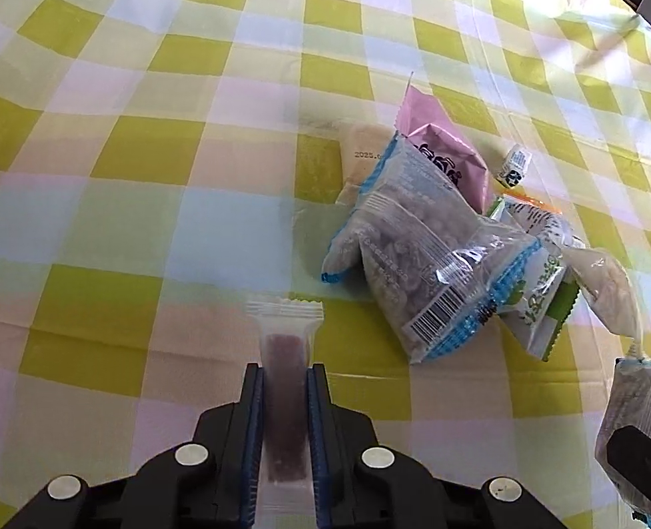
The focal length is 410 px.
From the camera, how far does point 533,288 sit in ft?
0.544

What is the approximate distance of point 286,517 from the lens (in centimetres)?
13.3

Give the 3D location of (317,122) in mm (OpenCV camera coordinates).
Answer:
(-4, -92, 257)

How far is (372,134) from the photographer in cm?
23.0

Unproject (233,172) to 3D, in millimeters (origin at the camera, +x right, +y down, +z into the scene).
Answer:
(-50, -51, 217)

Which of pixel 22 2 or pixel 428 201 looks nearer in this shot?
pixel 428 201

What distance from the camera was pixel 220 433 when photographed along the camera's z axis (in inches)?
3.33

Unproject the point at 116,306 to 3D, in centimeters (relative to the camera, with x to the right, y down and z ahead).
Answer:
(-8.9, 1.8, 16.0)

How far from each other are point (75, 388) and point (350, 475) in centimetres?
12.2

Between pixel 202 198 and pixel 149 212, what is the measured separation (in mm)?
29

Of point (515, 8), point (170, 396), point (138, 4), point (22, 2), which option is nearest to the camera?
point (170, 396)

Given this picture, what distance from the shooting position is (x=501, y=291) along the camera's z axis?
0.168 m

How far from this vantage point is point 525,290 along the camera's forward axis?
16.9 cm

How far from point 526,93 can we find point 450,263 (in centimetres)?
32.5

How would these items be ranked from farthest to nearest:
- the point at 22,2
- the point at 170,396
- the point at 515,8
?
1. the point at 515,8
2. the point at 22,2
3. the point at 170,396

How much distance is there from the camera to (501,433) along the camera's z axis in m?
0.172

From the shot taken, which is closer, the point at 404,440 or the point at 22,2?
the point at 404,440

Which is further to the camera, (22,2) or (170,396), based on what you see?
(22,2)

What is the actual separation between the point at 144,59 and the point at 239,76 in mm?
75

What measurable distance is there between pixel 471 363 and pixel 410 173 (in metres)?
0.095

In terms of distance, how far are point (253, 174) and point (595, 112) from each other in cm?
41.7

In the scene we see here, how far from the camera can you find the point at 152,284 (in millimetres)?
170

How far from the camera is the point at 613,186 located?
33.3 centimetres
